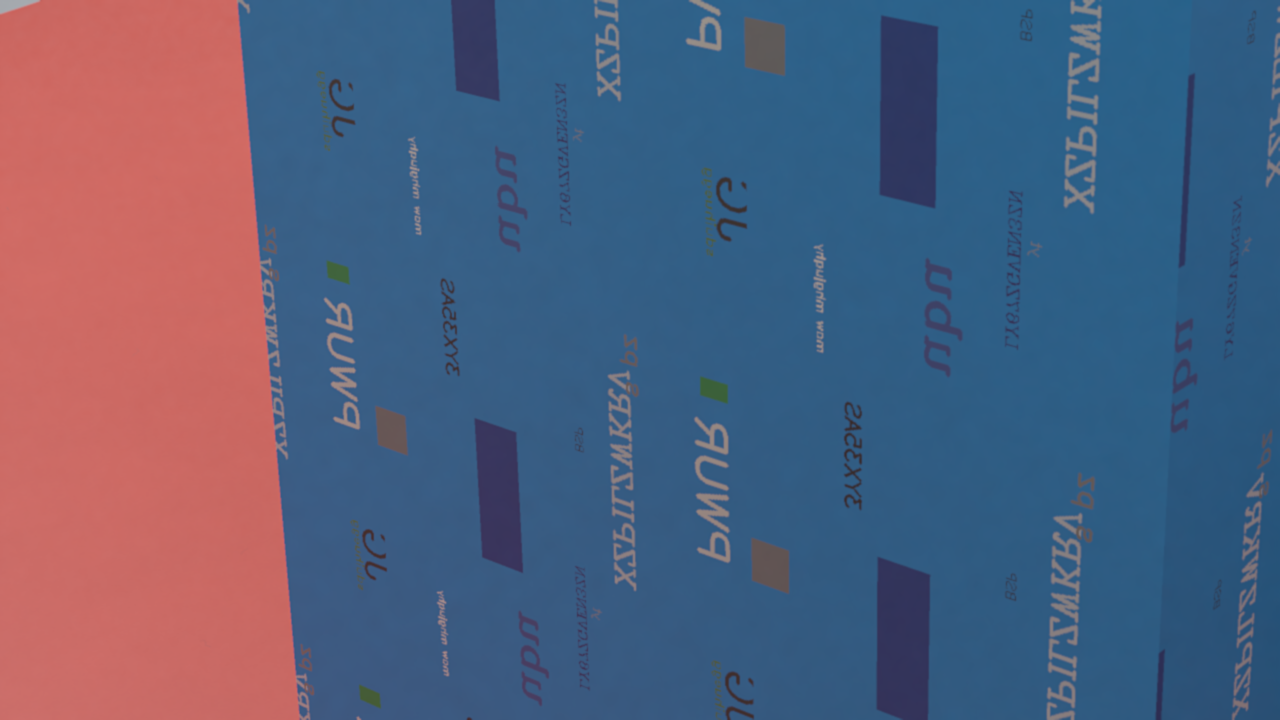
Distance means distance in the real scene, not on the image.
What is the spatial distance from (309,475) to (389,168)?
0.203 feet

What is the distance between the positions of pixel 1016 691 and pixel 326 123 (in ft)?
0.447

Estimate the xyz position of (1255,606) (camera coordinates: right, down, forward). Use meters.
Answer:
(0.081, 0.032, 0.364)

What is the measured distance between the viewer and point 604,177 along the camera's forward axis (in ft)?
1.257

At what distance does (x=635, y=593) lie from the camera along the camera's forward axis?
406 mm

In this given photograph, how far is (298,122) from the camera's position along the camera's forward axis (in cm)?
42.3

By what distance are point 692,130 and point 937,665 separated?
0.257 ft

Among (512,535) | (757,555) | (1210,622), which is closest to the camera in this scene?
(1210,622)

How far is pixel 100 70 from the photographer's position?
36.45 inches

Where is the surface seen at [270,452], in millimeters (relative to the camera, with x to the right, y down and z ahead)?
(-85, 21, 641)

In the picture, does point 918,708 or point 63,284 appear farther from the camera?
point 63,284

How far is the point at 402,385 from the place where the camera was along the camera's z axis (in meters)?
0.426

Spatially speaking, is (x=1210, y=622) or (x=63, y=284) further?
(x=63, y=284)

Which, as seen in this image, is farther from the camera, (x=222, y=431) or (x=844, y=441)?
(x=222, y=431)

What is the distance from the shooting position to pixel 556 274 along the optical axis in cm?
39.6

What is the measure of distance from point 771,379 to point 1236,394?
6.4 centimetres

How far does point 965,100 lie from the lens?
33.8cm

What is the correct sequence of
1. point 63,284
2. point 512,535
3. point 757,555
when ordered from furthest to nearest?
point 63,284 → point 512,535 → point 757,555

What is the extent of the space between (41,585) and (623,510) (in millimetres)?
220

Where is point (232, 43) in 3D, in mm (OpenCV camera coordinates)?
(-139, -108, 951)

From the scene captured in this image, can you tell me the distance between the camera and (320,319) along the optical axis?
1.425 feet

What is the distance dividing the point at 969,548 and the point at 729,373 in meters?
0.042

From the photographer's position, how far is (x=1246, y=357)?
345 mm
